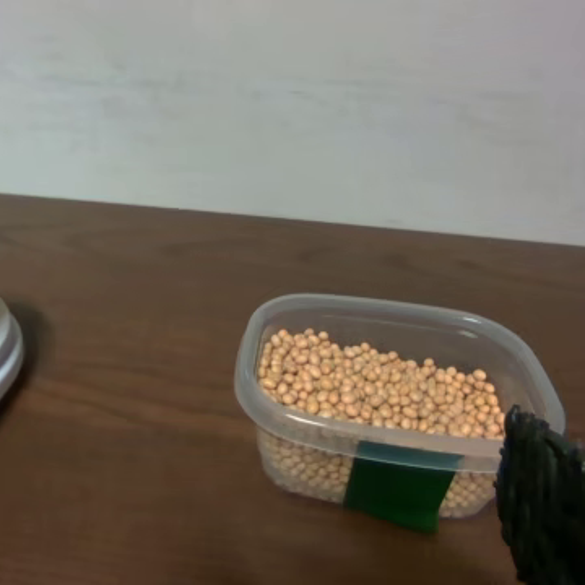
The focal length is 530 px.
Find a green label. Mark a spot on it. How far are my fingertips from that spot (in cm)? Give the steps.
Where the fingertips would meet: pixel (224, 483), depth ≈ 9.5 cm
Green label: pixel (395, 489), depth ≈ 25.8 cm
Forward = object depth − fingertip depth = 25.8 − 9.5 = 16.3 cm
Right of the fingertips ≈ 8.4 cm
Down from the fingertips ≈ 6.3 cm
Total distance = √(forward² + right² + down²) = √(16.3² + 8.4² + 6.3²) = 19.4 cm
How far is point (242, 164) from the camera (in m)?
0.592
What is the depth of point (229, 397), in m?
0.357
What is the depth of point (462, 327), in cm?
31.7
